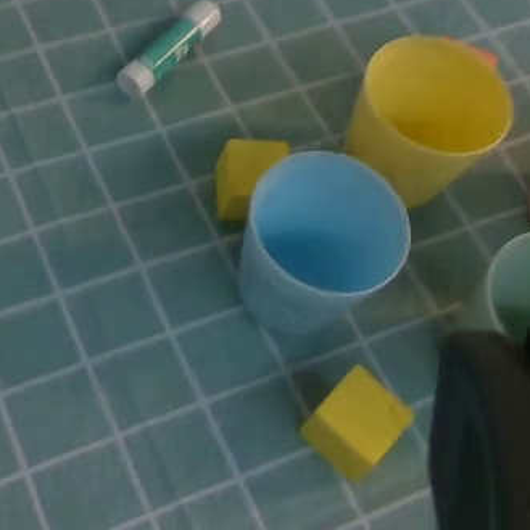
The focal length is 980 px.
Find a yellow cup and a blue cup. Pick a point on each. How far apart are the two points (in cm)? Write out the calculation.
Yellow cup: at (432, 107), depth ≈ 56.1 cm
Blue cup: at (327, 236), depth ≈ 52.7 cm
Difference across the image ≈ 9.7 cm
Depth difference = 56.1 - 52.7 = 3.4 cm
Distance = sqrt(difference across the image^2 + depth difference^2) = sqrt(9.7^2 + 3.4^2) = 10.3 cm
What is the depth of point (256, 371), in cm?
51.2
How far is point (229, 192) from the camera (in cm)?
53.1
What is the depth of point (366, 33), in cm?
64.5
